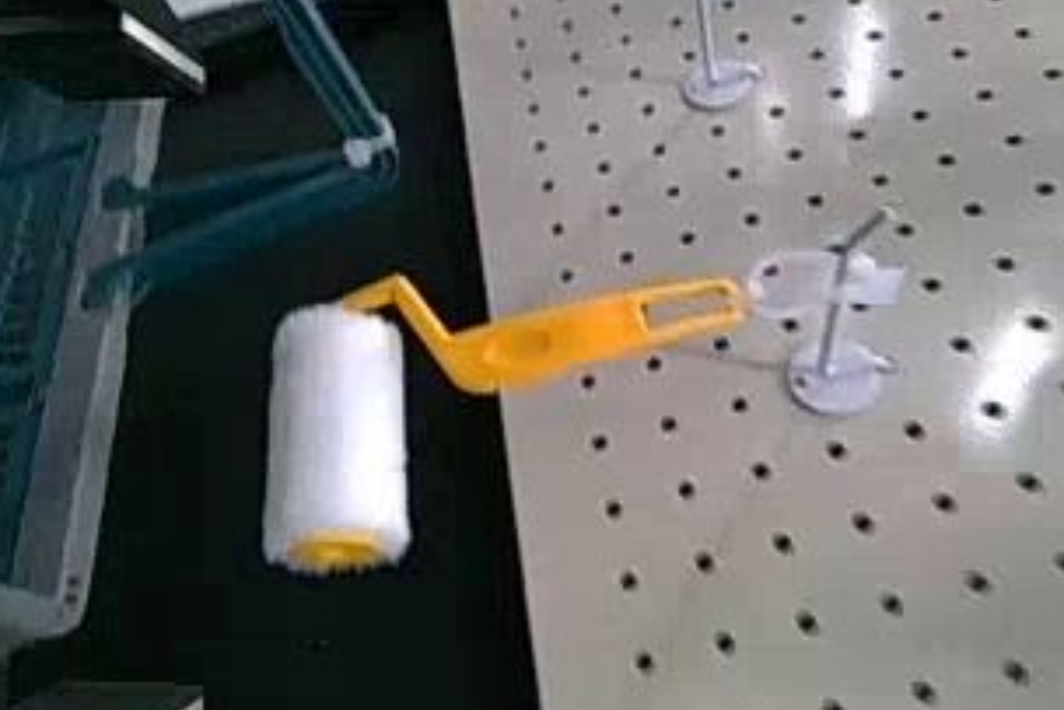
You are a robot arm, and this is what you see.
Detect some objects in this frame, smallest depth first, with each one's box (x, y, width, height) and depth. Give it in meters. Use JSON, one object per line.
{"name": "yellow paint roller", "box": [262, 276, 484, 298], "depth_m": 0.223}
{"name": "white pegboard hook", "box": [746, 206, 160, 210], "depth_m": 0.293}

